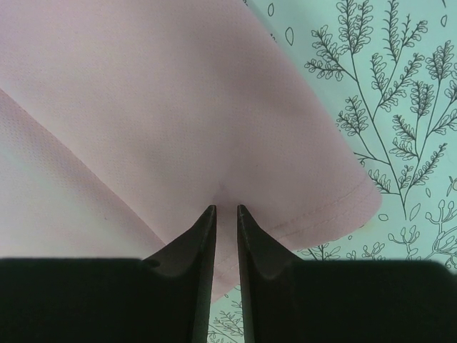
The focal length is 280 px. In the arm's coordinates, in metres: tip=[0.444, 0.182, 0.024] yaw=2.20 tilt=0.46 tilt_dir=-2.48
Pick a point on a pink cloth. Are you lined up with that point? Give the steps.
Pink cloth: at (148, 112)
Going straight down, the gripper lands at: (226, 207)
Offset right in the picture: about -0.037 m
Offset up in the picture: about 0.051 m
Picture right, in the arm's axes = (cos(yaw), sin(yaw)) = (cos(2.20), sin(2.20)) = (-0.589, 0.808)
Picture up, in the arm's axes = (-sin(yaw), cos(yaw)) = (-0.808, -0.589)
Move = offset right * picture right + offset up * picture up = -0.037 * (-0.589, 0.808) + 0.051 * (-0.808, -0.589) = (-0.019, -0.060) m
New position = tip + move = (0.444, 0.182) + (-0.019, -0.060) = (0.425, 0.122) m
Distance to move = sqrt((-0.019)^2 + (-0.060)^2) = 0.063 m
Lined up (within 0.02 m)? 0.063 >= 0.02, so no
